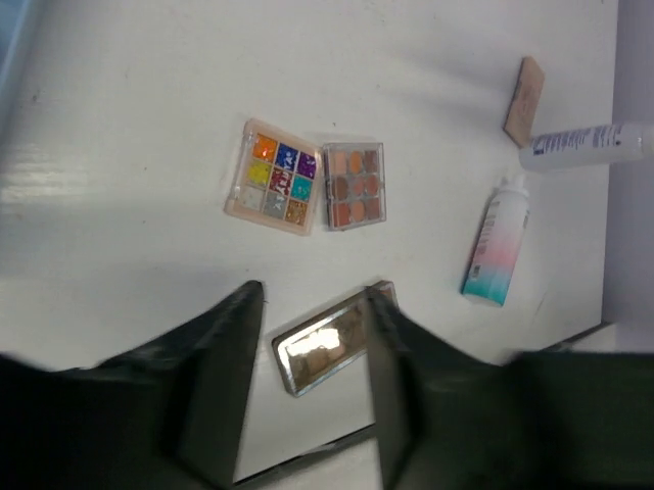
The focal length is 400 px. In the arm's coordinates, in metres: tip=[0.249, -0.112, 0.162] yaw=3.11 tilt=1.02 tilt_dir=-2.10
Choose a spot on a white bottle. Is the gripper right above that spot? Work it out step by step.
White bottle: pixel (609, 143)
Where the gripper would land: (182, 266)
Error right in the picture ≈ 0.421 m
Error up in the picture ≈ 0.122 m
Picture right, in the arm's axes = (cos(yaw), sin(yaw)) = (cos(3.11), sin(3.11)) = (-1.000, 0.032)
Picture up, in the arm's axes = (-sin(yaw), cos(yaw)) = (-0.032, -1.000)
Move = error right × picture right + error up × picture up = 0.421 × (-1.000, 0.032) + 0.122 × (-0.032, -1.000) = (-0.425, -0.109) m
Target = tip + move = (0.249, -0.112) + (-0.425, -0.109) = (-0.176, -0.221) m
Length of the move = √((-0.425)² + (-0.109)²) = 0.439 m
Lined up (within 0.02 m)? 0.439 ≥ 0.02, so no
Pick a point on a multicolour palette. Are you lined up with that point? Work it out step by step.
Multicolour palette: pixel (276, 189)
Where the gripper would land: (182, 266)
Error right in the picture ≈ 0.069 m
Error up in the picture ≈ 0.056 m
Picture right, in the arm's axes = (cos(yaw), sin(yaw)) = (cos(3.11), sin(3.11)) = (-1.000, 0.032)
Picture up, in the arm's axes = (-sin(yaw), cos(yaw)) = (-0.032, -1.000)
Move = error right × picture right + error up × picture up = 0.069 × (-1.000, 0.032) + 0.056 × (-0.032, -1.000) = (-0.071, -0.054) m
Target = tip + move = (0.249, -0.112) + (-0.071, -0.054) = (0.178, -0.166) m
Length of the move = √((-0.071)² + (-0.054)²) = 0.089 m
Lined up (within 0.02 m)? 0.089 ≥ 0.02, so no
